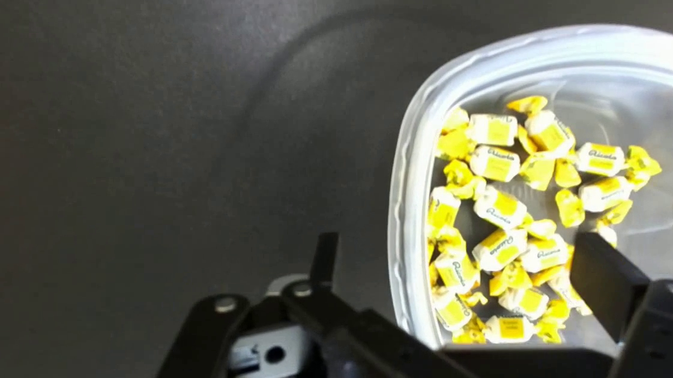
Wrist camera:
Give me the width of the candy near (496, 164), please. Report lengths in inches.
roughly 0.6 in

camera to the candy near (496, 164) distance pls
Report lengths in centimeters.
roughly 21.3 cm

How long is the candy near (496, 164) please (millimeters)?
roughly 25 mm

